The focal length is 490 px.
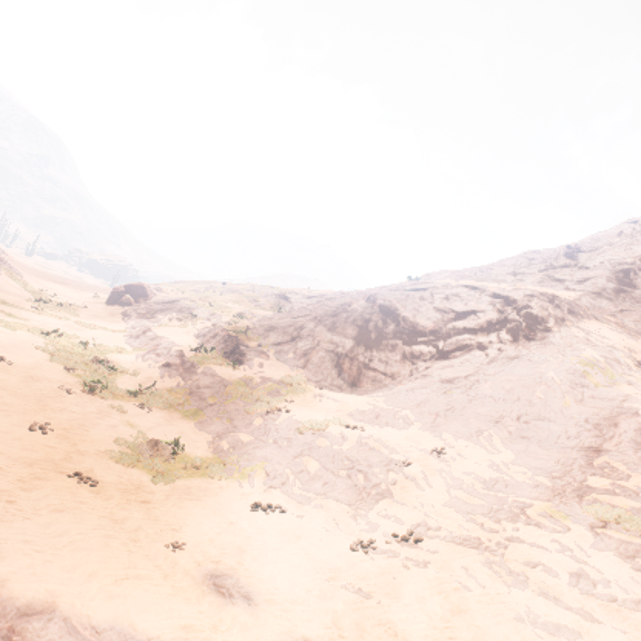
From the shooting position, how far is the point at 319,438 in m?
15.9

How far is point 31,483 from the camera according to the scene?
10.2 meters

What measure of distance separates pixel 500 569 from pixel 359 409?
32.2ft

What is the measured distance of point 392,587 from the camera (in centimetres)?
910

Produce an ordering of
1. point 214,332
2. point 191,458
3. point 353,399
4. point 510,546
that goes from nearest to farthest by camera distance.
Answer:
point 510,546
point 191,458
point 353,399
point 214,332

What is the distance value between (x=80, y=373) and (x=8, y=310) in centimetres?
1057

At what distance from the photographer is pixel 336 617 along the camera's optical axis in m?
8.11

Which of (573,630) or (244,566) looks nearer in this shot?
(573,630)

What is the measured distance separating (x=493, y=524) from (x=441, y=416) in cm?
634

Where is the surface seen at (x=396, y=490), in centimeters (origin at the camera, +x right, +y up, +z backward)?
(181, -415, -1334)

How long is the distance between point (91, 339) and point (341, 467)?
18787mm

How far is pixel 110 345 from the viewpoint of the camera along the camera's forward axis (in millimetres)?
26801

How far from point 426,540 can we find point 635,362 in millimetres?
14659

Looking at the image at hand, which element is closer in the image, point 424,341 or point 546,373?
point 546,373

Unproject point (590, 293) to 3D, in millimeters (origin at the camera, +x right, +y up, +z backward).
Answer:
(15333, 1798, -30316)

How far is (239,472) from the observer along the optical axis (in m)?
14.3

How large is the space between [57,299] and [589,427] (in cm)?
3707

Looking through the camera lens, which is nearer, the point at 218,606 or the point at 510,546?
the point at 218,606

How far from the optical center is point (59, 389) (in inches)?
655

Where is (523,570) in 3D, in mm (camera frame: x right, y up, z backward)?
(3494, -4326, -9885)

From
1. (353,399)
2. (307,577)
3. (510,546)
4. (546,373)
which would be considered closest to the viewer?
(307,577)

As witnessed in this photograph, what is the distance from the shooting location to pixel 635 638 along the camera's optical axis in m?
8.31

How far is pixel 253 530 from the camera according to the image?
10904mm
